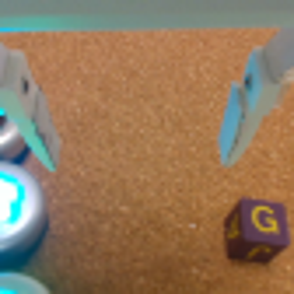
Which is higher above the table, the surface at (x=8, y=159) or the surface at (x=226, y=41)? the surface at (x=8, y=159)
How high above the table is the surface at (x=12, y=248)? 0.030m
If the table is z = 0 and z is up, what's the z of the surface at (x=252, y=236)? 0.033m
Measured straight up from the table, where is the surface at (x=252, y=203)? 0.034m
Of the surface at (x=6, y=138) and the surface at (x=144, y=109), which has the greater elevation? the surface at (x=6, y=138)
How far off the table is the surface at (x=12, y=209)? 0.041m
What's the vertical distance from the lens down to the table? 0.258m
